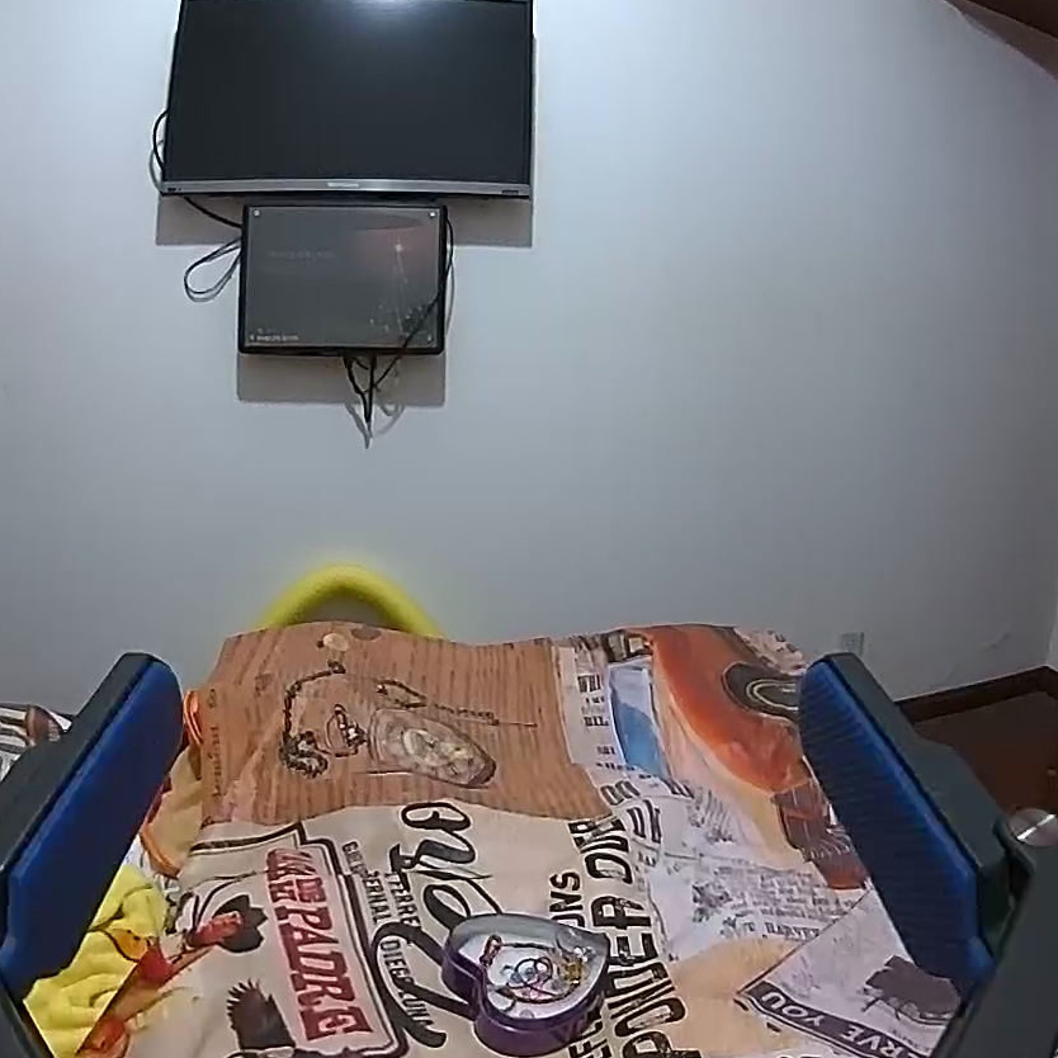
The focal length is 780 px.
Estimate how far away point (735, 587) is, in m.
1.725
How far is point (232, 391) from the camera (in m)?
1.511
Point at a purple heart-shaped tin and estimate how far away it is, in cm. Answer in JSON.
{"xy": [524, 982], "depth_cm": 38.1}
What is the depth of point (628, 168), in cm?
157.5
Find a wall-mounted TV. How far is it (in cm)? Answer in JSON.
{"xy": [350, 94], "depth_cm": 140.3}
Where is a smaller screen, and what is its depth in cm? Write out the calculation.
Pixel: (344, 278)
Edges: (241, 279), (445, 279)
Size in the image = 445 − 241 = 204 px
Real size ≈ 39.4 cm
Distance from the camera = focal length × real size / size in the image = 780 × 39.4 / 204 = 150.6 cm
